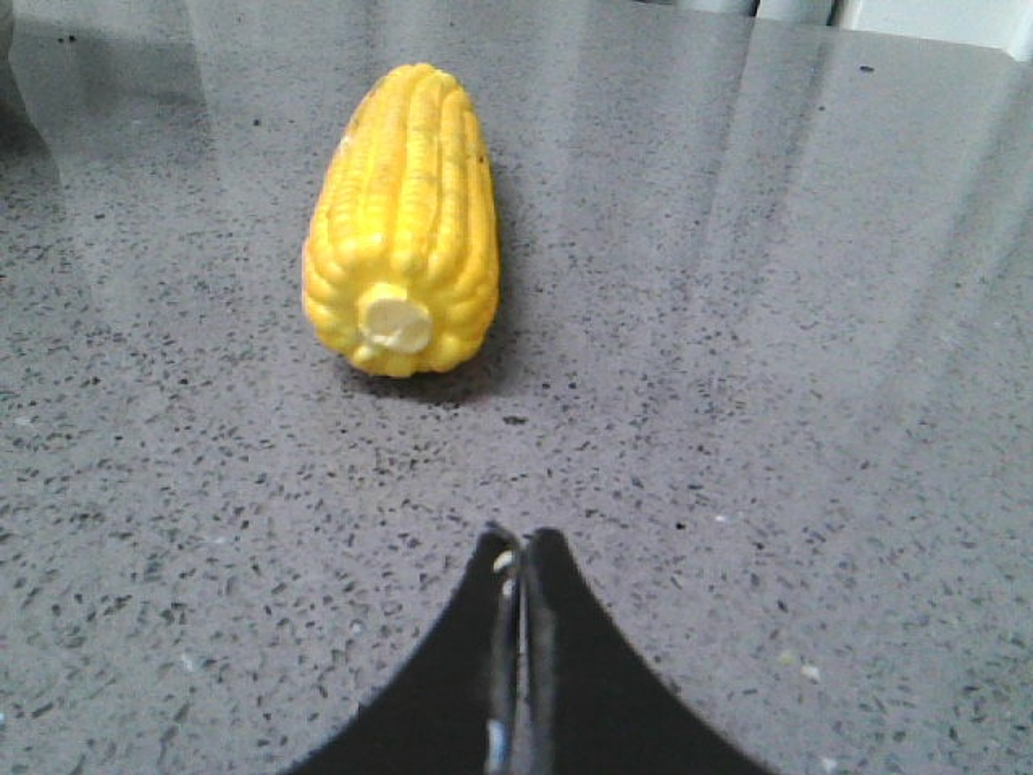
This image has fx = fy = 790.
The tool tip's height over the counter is 3.9cm.
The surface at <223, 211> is 0.0cm above the counter.
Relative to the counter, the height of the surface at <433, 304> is 3.1cm.
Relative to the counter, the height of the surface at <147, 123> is 0.0cm.
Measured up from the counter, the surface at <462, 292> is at 3.4cm.
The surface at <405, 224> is 4.6cm above the counter.
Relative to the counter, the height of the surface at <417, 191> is 4.8cm.
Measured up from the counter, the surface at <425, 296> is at 3.3cm.
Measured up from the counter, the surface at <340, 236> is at 4.4cm.
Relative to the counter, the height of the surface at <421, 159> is 4.8cm.
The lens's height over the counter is 13.5cm.
